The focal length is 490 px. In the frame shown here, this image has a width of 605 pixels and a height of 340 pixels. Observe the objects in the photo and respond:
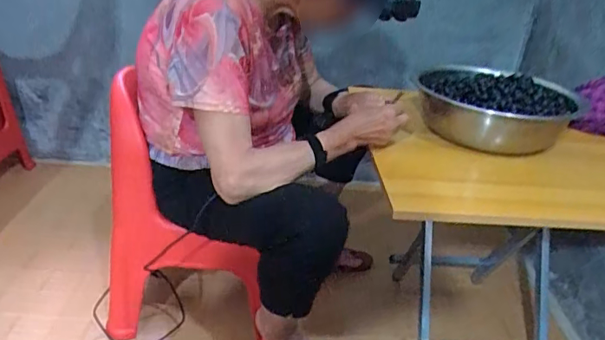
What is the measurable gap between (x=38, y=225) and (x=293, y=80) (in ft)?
3.204

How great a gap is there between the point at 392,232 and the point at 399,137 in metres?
0.688

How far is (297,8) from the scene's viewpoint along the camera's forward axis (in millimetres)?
1136

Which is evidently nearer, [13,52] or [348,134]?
[348,134]

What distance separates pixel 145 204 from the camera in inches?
38.40

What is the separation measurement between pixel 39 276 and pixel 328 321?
2.485ft

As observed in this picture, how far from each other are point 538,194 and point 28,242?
4.305 feet

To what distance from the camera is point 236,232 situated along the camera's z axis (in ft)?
3.065

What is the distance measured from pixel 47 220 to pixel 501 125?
4.444ft

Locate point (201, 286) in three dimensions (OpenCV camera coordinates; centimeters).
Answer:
(-26.6, 30.7, 129.6)

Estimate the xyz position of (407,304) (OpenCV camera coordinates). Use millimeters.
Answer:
(287, 365, 1341)

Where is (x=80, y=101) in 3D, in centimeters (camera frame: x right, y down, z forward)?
(-72.5, -22.5, 160.4)

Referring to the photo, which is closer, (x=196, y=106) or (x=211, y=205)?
(x=196, y=106)

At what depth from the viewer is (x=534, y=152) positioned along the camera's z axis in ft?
3.250

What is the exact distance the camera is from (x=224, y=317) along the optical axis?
1.253 m

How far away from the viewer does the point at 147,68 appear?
2.617 ft

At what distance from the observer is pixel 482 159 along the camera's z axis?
1005mm

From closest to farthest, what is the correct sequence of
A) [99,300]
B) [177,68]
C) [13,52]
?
[177,68], [99,300], [13,52]

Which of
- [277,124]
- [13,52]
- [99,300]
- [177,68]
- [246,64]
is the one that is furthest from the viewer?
[13,52]

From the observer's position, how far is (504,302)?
1.428 m

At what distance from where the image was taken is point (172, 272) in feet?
4.231

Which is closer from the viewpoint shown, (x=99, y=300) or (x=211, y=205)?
(x=211, y=205)

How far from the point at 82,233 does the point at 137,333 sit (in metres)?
0.428
